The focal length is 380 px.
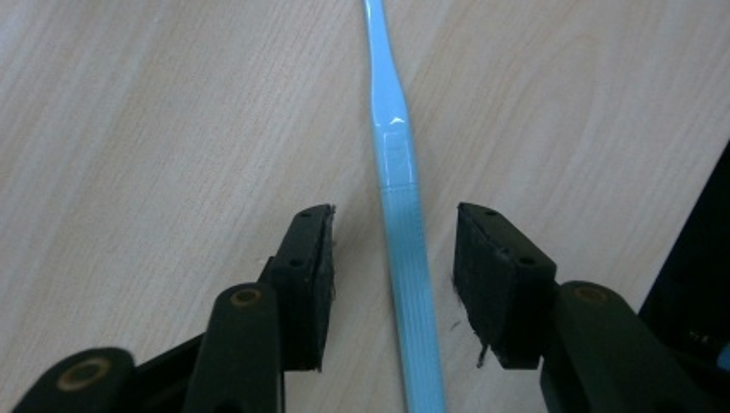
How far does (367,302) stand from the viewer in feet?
0.416

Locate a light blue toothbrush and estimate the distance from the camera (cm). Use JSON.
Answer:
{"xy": [396, 172], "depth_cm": 12.0}

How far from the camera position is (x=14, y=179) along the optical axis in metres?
0.119

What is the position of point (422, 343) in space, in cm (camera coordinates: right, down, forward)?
(1.9, 4.5, 12.3)

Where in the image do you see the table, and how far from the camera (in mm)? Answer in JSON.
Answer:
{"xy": [129, 129], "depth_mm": 120}

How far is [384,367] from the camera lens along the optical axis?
0.128 m

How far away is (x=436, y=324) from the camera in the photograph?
0.128 m

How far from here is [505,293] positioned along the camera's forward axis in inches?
2.81

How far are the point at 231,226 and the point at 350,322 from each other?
5.1 cm

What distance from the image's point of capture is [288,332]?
7.1 centimetres

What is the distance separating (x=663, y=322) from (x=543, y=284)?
0.101 m

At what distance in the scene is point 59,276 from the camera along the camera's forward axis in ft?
0.396

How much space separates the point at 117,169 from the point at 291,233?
7.6 centimetres

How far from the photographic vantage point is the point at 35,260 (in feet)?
0.394

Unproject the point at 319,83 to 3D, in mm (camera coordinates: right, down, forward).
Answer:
(-15, -41, 123)

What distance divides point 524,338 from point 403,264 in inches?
2.09
